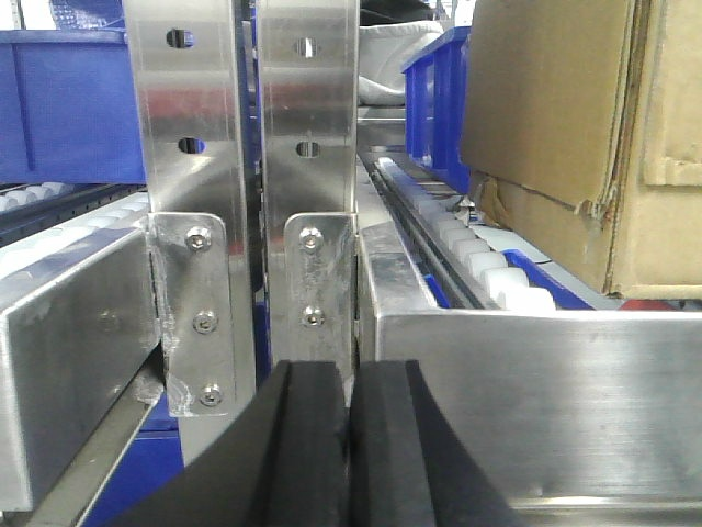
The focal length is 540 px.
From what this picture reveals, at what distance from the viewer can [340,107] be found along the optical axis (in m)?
0.271

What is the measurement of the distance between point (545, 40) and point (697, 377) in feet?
0.811

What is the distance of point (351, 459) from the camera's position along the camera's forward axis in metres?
0.085

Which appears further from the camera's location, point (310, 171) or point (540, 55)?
point (540, 55)

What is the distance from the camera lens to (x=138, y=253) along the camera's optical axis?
31.0 centimetres

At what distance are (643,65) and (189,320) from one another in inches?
10.21

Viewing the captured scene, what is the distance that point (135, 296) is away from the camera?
303 mm

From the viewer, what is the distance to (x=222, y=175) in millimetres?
277

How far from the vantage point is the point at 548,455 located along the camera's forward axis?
0.607 ft

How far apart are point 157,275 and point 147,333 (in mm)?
33

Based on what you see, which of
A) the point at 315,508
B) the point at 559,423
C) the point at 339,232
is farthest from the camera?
the point at 339,232

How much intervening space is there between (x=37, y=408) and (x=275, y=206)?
0.131m

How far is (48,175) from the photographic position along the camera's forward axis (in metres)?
0.715

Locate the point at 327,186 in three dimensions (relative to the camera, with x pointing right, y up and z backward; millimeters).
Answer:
(-5, 28, -284)

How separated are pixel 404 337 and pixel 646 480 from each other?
0.324ft

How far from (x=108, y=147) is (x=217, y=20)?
1.691 ft

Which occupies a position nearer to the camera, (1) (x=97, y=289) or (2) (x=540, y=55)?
(1) (x=97, y=289)

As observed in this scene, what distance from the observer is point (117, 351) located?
284 mm

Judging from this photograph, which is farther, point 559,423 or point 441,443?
point 559,423

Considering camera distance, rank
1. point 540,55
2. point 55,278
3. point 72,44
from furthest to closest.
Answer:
point 72,44 > point 540,55 > point 55,278

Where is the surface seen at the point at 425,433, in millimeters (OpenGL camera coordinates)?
(14, -30, -85)

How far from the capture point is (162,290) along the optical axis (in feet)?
1.011

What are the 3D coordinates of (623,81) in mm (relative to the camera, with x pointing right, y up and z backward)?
(138, 76, -263)
